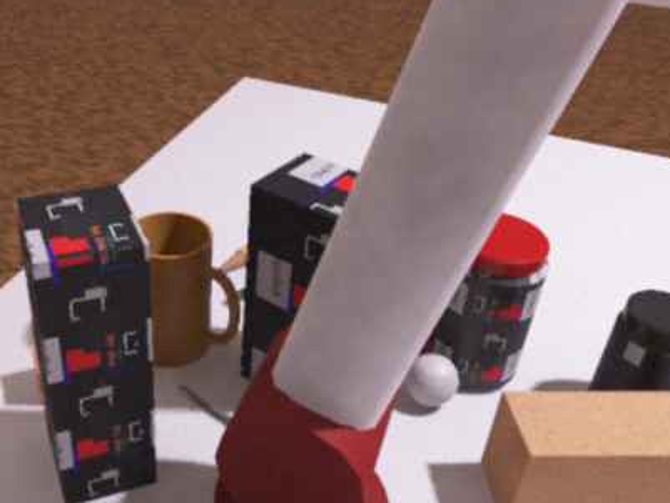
the mug near <184, 288> camera distance	60.4 cm
estimated depth of the box near <92, 338>	44.8 cm
camera range to the surface at <254, 313>	60.4 cm
